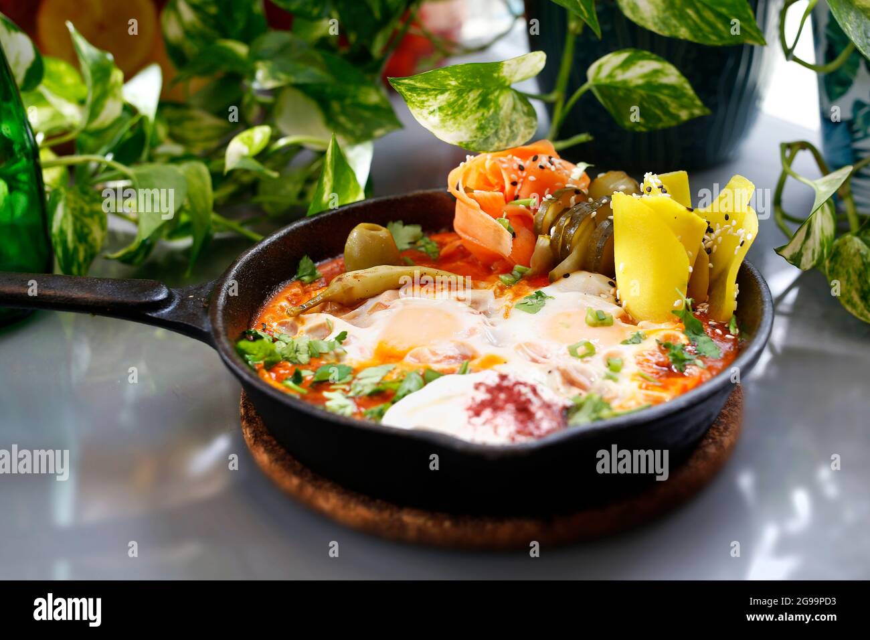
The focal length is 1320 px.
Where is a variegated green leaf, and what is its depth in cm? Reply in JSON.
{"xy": [474, 102], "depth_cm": 60.7}
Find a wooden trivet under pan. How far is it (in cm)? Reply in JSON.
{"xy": [484, 525], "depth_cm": 48.7}
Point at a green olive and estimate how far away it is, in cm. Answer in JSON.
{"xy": [370, 248], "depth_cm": 59.7}
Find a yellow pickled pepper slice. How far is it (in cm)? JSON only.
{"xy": [728, 243], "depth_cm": 55.7}
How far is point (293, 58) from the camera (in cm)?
72.3
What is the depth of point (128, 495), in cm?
53.5
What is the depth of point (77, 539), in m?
0.515
